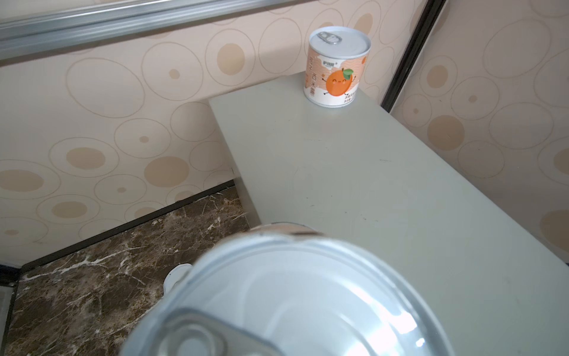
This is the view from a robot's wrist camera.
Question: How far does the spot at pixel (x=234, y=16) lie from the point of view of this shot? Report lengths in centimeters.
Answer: Maybe 35.9 cm.

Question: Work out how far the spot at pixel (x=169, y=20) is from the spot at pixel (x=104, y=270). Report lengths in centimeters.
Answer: Looks like 54.3 cm.

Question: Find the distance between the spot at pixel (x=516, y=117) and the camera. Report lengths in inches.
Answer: 18.2 in.

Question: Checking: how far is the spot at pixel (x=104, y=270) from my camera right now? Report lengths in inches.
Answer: Depth: 19.3 in.

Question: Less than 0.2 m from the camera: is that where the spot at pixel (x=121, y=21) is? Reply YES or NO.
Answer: NO

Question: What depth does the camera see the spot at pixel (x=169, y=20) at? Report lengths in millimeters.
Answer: Close to 295 mm.

